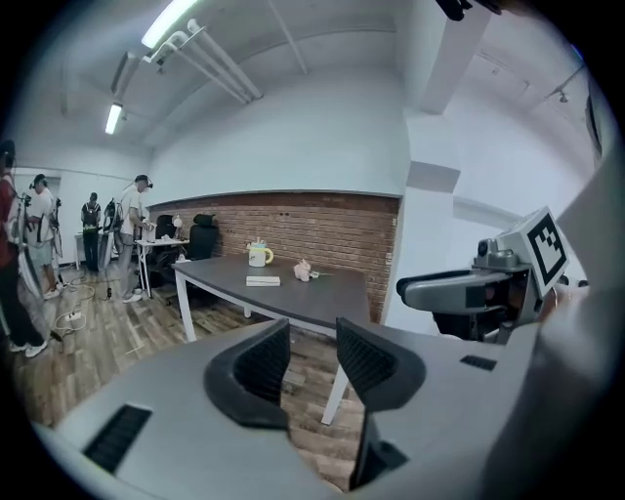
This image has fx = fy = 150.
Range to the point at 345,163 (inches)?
45.8
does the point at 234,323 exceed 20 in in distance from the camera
yes
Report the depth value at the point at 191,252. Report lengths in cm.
161.7
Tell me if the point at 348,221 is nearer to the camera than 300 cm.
yes
